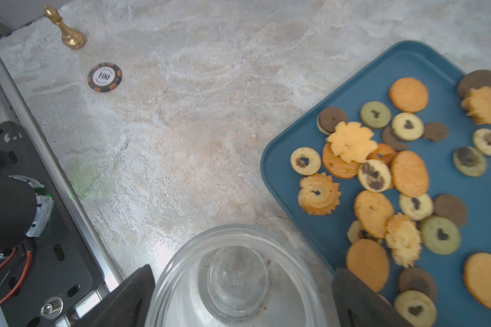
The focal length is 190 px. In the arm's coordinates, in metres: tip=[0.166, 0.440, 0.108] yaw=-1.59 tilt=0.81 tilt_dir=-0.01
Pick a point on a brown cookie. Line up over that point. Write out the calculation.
Brown cookie: pixel (450, 209)
Spot straight below the gripper: (243, 260)
Offset right in the image ~ 0.211 m
Offset up in the image ~ 0.048 m
Image right, in the arm's axes = (cos(yaw), sin(yaw)) = (cos(-1.59), sin(-1.59)) = (-0.019, -1.000)
Image up, in the arm's axes = (-sin(yaw), cos(yaw)) = (1.000, -0.019)
Move = offset right * image right + offset up * image up = 0.211 * (-0.019, -1.000) + 0.048 * (1.000, -0.019) = (0.044, -0.212) m
Goal = tip + move = (0.166, 0.440) + (0.044, -0.212) = (0.210, 0.228) m
Length of the move = sqrt(0.044**2 + (-0.212)**2) = 0.217 m
Already lined up (within 0.02 m)? 0.217 >= 0.02, so no
